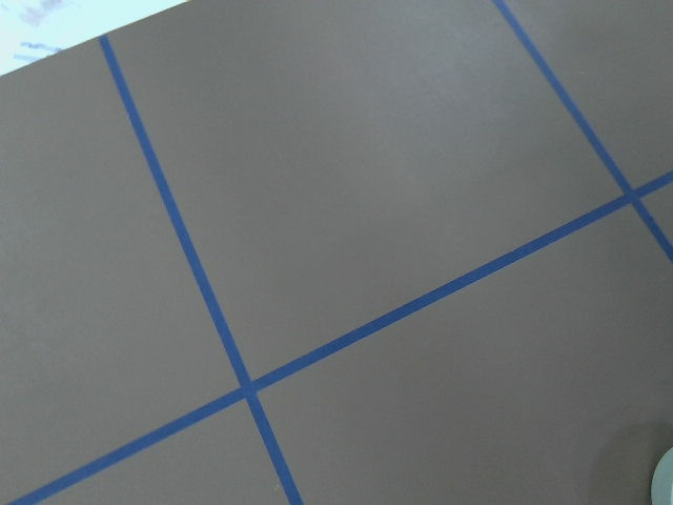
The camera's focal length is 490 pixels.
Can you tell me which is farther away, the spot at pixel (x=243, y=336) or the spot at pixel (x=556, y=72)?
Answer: spot at pixel (x=556, y=72)
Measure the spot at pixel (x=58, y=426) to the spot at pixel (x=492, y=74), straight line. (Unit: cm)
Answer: 52.6
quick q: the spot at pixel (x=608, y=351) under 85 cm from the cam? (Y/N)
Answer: Y.
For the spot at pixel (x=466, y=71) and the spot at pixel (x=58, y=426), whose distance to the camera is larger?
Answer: spot at pixel (x=466, y=71)
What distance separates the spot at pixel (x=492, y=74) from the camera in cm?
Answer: 50.4
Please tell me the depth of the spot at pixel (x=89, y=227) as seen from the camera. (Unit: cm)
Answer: 45.8
